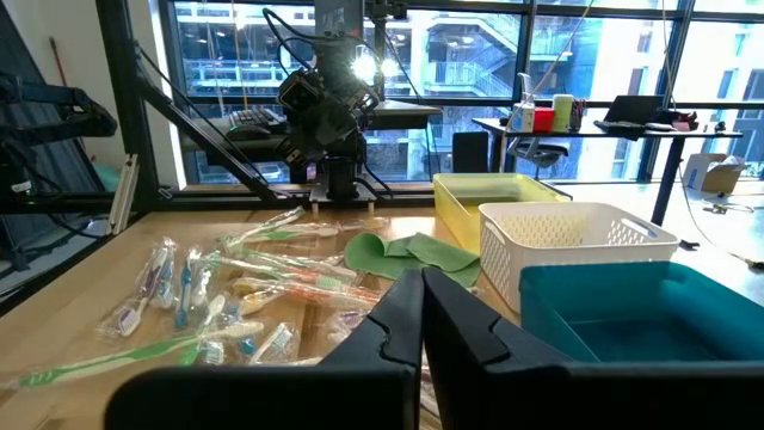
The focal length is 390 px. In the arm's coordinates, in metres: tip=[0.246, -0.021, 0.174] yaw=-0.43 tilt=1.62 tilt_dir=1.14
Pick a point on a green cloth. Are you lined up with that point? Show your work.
Green cloth: pixel (380, 257)
Spot straight below the gripper: below the image
Gap right in the image ≈ -0.023 m
Gap up in the image ≈ 0.401 m
Image right, in the arm's axes = (cos(yaw), sin(yaw)) = (cos(-0.43), sin(-0.43)) = (0.909, -0.417)
Image up, in the arm's axes = (-sin(yaw), cos(yaw)) = (0.417, 0.909)
Move = gap right × image right + gap up × image up = -0.023 × (0.909, -0.417) + 0.401 × (0.417, 0.909) = (0.146, 0.374) m
Target = tip + move = (0.246, -0.021) + (0.146, 0.374) = (0.392, 0.353) m
Distance to move = √(0.146² + 0.374²) = 0.401 m
Lined up (within 0.02 m)? 0.401 ≥ 0.02, so no
